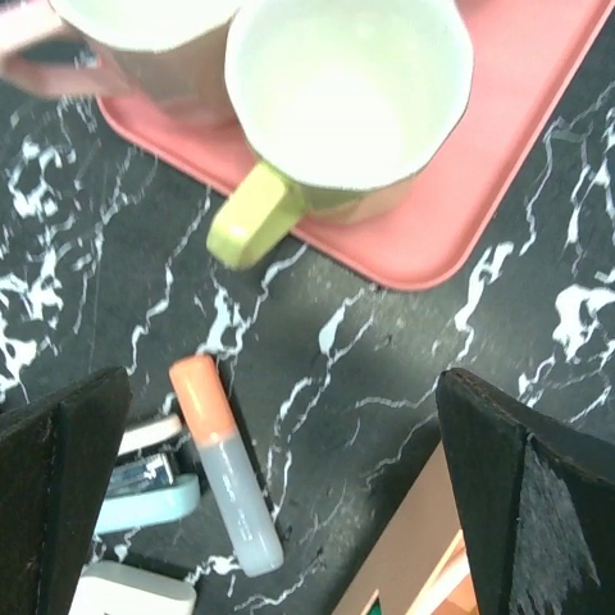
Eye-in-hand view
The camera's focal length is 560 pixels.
1. If the arm on the image's right takes whichever of the two is further right, which does it take, the yellow-green cup near 346,71 or the pink cup near 154,39?
(A) the pink cup (B) the yellow-green cup
B
2. Is the pink tray near 408,249 closer to the image's right edge than to its left edge?
(A) no (B) yes
B
3. If a sheet slid horizontally across the camera's lens and covered the pink cup near 154,39 before the yellow-green cup near 346,71, which side did it come in from, right or left?
(A) left (B) right
A
